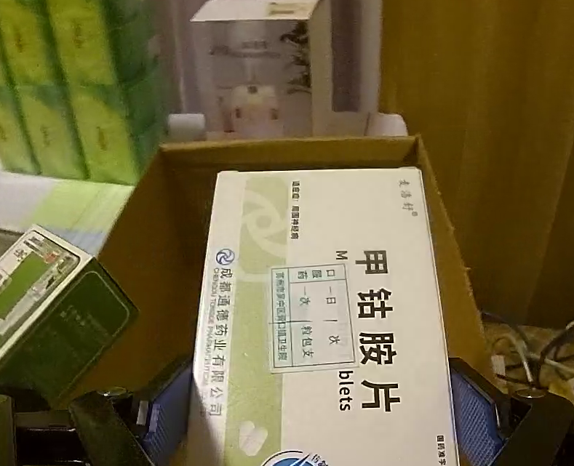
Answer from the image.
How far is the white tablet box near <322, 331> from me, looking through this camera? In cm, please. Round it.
13 cm
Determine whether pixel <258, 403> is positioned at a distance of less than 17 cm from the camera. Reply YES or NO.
YES
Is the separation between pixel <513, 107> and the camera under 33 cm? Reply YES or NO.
NO
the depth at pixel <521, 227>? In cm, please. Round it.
82 cm
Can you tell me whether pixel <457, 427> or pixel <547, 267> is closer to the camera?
pixel <457, 427>
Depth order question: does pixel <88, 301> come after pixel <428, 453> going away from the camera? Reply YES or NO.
YES
